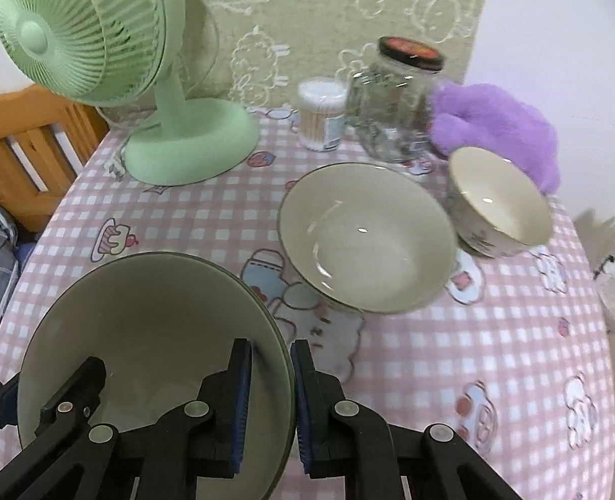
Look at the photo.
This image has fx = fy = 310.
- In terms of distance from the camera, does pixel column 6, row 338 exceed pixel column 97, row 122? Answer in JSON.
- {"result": false}
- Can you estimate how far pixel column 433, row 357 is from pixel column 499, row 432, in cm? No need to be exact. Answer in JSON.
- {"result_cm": 10}
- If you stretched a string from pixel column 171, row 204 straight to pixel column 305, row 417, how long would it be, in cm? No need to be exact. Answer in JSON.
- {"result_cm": 28}
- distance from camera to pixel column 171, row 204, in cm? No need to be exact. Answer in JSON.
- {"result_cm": 30}
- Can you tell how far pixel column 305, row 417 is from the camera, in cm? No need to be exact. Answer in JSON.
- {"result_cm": 8}
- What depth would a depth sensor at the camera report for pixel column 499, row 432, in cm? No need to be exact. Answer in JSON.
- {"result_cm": 19}
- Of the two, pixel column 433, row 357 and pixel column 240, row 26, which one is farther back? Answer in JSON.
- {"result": "pixel column 240, row 26"}
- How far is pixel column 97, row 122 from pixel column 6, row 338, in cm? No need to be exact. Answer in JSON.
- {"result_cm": 37}
